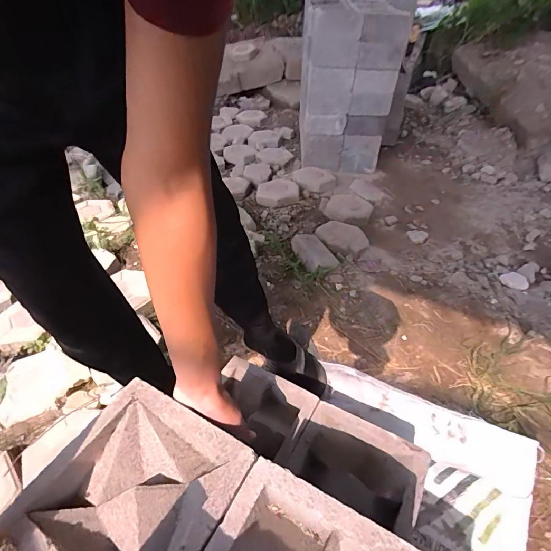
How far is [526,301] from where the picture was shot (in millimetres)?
1225

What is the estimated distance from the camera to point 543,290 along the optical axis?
1.321 metres

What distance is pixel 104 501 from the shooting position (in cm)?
38.0

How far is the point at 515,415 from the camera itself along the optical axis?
824 millimetres

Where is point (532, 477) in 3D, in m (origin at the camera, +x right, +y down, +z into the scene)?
(0.534, 0.421, 0.717)

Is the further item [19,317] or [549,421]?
[19,317]

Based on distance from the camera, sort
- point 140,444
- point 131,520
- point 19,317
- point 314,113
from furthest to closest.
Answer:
1. point 314,113
2. point 19,317
3. point 140,444
4. point 131,520

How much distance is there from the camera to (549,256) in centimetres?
148.4

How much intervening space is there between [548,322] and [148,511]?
126.1cm

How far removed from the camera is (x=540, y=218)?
5.284ft

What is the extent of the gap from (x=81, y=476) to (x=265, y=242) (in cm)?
98.2

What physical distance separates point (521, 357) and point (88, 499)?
108.3 cm

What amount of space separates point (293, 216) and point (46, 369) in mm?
1091

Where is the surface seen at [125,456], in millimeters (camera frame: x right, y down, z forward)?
(-187, 226, 411)

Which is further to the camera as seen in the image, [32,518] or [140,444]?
[140,444]

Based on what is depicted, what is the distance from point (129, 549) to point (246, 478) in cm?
14.1

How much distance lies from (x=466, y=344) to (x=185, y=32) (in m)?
1.030

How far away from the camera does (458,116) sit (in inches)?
91.89

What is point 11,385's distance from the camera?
85.2cm

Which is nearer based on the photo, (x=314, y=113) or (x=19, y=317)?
(x=19, y=317)

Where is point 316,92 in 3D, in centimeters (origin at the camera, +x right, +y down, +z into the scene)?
(19.0, -86.2, 166.5)

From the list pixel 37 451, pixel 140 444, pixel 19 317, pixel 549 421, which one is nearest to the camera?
pixel 140 444

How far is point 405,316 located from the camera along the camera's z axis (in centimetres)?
106.1
